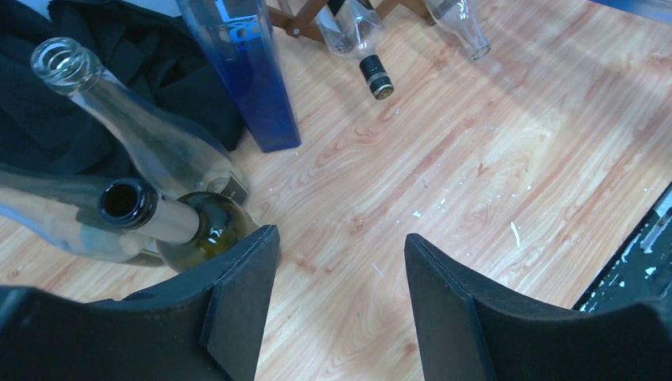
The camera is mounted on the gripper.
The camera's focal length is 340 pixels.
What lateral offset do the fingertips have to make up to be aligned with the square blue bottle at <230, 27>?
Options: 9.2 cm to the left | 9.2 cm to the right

9.2 cm to the left

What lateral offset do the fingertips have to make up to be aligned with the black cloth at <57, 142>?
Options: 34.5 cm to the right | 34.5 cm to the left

34.5 cm to the left

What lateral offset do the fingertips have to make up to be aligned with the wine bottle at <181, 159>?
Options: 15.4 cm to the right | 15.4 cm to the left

15.4 cm to the left

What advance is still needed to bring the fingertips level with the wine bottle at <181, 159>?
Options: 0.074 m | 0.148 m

0.148 m

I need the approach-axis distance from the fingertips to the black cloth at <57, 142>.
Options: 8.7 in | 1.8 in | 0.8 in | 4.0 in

8.7 in

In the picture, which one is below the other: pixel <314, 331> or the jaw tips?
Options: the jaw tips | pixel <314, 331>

pixel <314, 331>

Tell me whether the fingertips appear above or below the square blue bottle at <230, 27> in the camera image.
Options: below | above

below

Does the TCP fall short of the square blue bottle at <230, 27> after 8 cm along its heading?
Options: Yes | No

Yes

